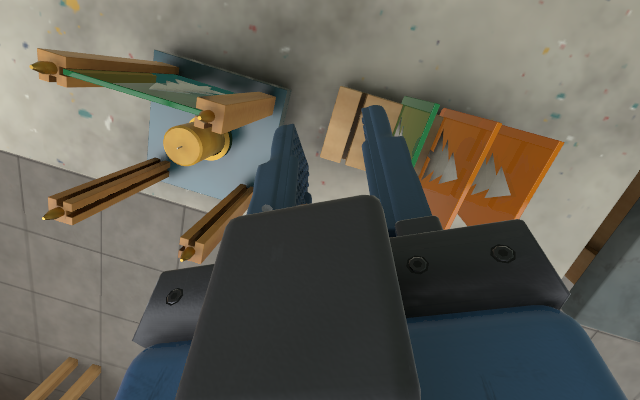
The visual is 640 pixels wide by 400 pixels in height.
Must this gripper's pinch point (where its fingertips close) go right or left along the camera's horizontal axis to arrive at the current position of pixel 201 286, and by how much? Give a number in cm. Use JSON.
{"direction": "left", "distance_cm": 3.7}

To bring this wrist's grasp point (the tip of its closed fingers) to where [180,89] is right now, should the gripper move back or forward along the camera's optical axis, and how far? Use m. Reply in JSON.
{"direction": "forward", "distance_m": 0.099}

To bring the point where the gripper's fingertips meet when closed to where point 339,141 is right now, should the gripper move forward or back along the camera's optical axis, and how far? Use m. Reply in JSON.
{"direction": "forward", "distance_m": 0.183}

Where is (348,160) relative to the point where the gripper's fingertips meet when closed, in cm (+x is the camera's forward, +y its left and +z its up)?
(18.9, -2.6, 1.4)

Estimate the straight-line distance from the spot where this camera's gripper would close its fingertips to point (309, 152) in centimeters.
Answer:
22.4

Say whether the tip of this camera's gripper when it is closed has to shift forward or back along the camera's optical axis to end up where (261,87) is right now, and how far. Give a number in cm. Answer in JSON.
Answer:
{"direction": "forward", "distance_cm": 17.3}

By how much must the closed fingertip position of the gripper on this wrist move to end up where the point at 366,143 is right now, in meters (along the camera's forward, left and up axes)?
(-0.033, -0.012, -0.008)

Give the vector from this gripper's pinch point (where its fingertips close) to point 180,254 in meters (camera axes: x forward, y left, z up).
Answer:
(0.091, 0.120, -0.076)

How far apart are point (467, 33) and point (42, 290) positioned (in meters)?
2.278

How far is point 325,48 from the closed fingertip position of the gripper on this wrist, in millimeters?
224

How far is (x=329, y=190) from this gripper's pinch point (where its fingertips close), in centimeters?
23.7

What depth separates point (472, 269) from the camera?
0.064 meters

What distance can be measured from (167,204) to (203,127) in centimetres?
135.0

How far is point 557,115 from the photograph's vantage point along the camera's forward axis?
333 millimetres

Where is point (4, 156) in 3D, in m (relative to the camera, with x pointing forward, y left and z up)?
(1.398, 1.460, 0.201)

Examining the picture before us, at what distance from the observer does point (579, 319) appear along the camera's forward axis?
421 mm

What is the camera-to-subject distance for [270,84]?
1.093ft

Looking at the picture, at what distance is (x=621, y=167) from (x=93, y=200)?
54.8 cm

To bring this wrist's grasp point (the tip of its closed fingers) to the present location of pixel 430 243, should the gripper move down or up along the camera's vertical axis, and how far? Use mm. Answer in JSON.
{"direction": "down", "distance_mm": 41}

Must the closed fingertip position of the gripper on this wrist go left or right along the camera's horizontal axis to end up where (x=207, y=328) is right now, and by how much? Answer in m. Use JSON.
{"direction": "left", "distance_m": 0.023}
